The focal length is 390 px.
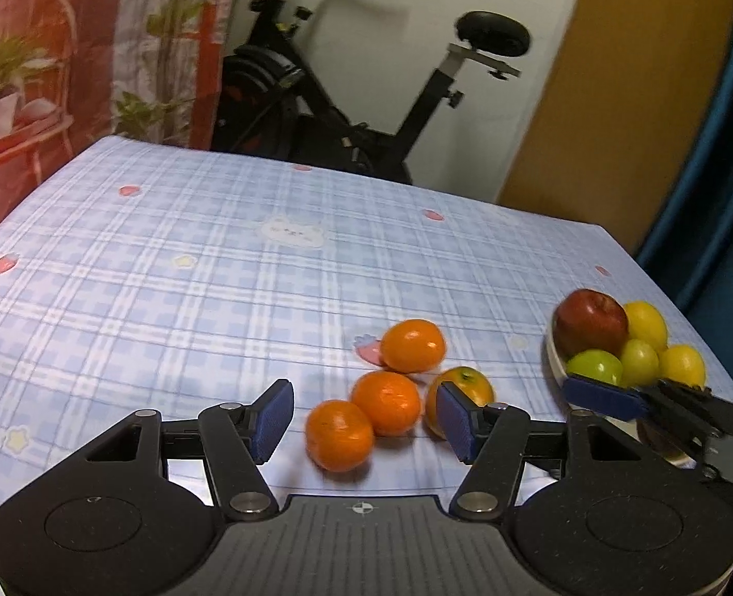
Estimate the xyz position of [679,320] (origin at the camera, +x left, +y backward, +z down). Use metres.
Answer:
(-0.485, -0.453, 0.035)

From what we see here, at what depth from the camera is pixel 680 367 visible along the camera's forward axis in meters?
0.264

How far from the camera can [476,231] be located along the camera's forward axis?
460mm

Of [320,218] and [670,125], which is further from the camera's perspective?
[670,125]

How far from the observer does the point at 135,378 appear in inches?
7.81

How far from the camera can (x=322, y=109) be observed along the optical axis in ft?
3.464

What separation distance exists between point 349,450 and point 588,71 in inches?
28.01

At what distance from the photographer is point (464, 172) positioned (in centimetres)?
131.9

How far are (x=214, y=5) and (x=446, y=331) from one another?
42.71 inches

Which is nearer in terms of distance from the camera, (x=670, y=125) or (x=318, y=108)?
(x=670, y=125)

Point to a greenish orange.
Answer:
[467, 390]

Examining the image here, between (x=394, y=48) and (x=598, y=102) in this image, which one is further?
(x=394, y=48)

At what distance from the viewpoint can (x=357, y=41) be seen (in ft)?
3.800

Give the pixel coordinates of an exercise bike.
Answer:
(320, 102)

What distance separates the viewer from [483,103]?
1.164 meters

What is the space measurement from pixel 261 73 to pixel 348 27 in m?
0.395

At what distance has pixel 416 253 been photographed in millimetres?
384

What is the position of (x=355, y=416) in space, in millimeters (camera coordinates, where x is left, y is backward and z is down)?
(5, -184, 59)

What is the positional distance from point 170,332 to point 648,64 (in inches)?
31.74

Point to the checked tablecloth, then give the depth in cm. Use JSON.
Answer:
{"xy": [165, 268], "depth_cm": 27.5}
